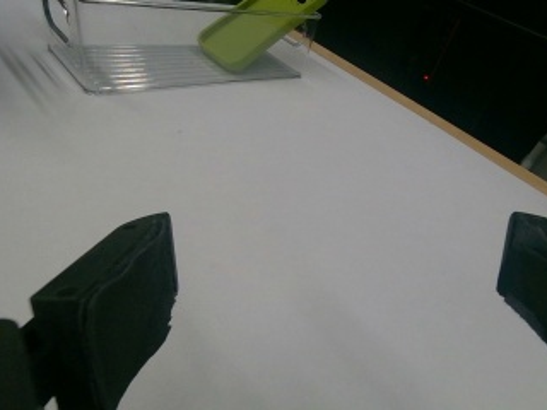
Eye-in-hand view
### The spot at pixel (281,154) — depth, in inches? A rough figure will do.
12

### The phone at (253,29) — depth, in inches? A rough figure will do.
15

### The spot at pixel (152,371) — depth, in inches? A rough figure will do.
6

### The spot at pixel (428,64) — depth, in inches? A rough figure will do.
72

### The tray at (154,65) — depth, in inches? A rough figure will do.
13

### The spot at pixel (132,110) — depth, in inches? A rough figure will do.
12

